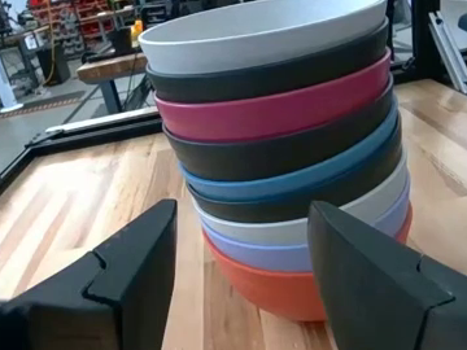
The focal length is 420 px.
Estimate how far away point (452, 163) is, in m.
0.462
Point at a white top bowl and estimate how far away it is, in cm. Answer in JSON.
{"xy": [190, 49], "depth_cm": 20.7}
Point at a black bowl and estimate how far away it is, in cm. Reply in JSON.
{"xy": [310, 69], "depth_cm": 20.2}
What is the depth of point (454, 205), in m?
0.395
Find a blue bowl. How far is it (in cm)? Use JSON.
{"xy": [230, 191], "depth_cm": 24.2}
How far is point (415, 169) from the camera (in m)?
0.470
